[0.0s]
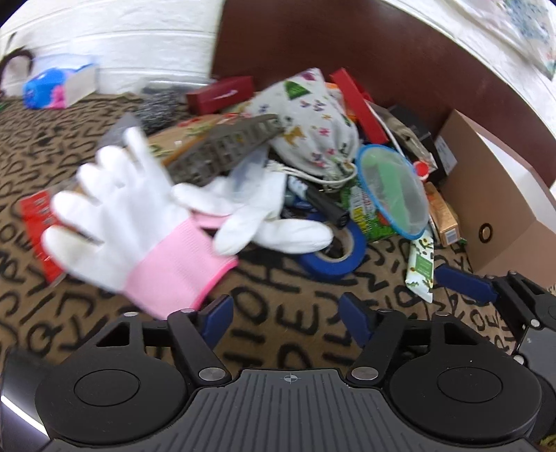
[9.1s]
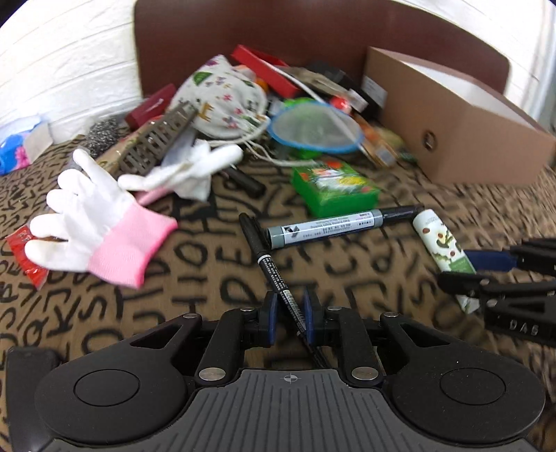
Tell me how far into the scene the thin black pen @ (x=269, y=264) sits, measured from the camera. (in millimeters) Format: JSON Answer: {"estimate_mm": 177}
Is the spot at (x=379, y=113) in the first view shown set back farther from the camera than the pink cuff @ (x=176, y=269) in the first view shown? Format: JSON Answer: {"estimate": true}
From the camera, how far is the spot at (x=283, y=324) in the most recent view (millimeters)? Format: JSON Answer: {"estimate_mm": 154}
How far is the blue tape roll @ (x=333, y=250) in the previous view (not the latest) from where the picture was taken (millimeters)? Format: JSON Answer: {"estimate_mm": 213}
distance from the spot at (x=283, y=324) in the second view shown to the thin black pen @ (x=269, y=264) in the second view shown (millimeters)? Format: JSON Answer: {"estimate_mm": 43}
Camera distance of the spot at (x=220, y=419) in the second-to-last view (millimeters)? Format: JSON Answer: {"estimate_mm": 43}
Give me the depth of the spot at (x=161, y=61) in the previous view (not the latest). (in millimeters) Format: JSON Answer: {"estimate_mm": 336}
